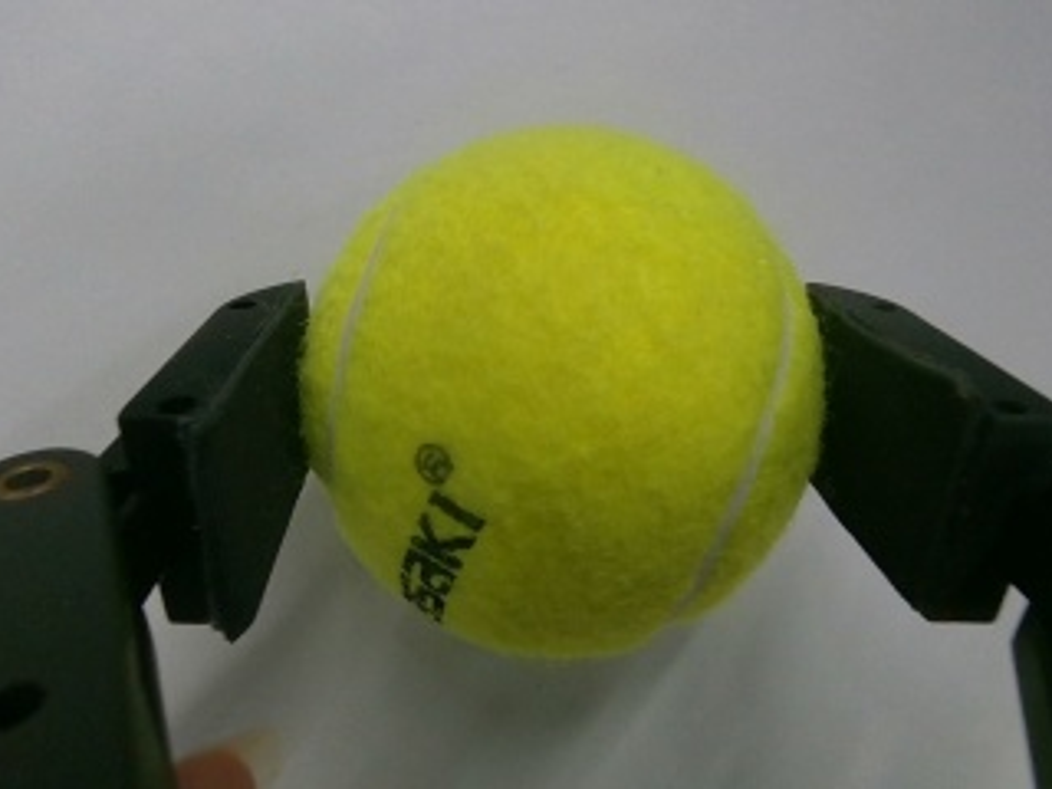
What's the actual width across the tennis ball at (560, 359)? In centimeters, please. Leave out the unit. 5.4
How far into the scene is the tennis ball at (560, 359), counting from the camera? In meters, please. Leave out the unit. 0.061
